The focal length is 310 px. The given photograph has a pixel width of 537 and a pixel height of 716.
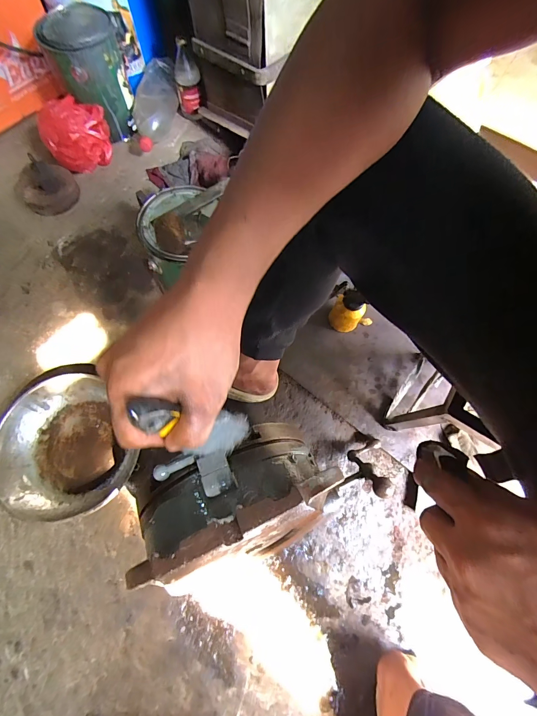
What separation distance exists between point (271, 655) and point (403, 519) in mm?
317

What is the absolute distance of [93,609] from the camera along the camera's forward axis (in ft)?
1.74

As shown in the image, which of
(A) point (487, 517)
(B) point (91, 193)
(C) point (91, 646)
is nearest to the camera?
(A) point (487, 517)

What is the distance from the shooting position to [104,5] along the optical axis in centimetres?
93.2

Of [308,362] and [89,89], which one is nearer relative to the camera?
[308,362]

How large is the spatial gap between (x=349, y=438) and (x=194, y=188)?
56.4 centimetres

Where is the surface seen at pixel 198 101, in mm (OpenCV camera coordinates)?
(-224, -821, 1006)

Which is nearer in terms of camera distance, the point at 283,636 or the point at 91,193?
the point at 283,636

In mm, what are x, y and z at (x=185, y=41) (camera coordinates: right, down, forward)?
(-243, -922, 912)

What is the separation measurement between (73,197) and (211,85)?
0.52 metres

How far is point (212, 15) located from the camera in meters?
0.74

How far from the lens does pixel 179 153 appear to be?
3.258ft

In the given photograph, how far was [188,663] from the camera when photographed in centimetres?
51.0

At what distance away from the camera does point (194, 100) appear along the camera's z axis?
1005 mm

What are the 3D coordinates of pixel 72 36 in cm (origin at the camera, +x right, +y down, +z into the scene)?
(-54.2, -88.7, 86.6)

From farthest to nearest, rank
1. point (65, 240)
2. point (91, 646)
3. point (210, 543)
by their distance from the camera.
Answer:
1. point (65, 240)
2. point (91, 646)
3. point (210, 543)

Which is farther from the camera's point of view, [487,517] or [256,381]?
[256,381]

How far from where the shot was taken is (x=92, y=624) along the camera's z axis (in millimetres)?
522

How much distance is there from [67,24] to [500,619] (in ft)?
4.71

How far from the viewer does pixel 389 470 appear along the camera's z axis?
616mm

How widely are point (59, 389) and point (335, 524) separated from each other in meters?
0.59

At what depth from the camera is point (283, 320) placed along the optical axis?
43.8cm

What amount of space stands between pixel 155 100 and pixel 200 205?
0.76 m
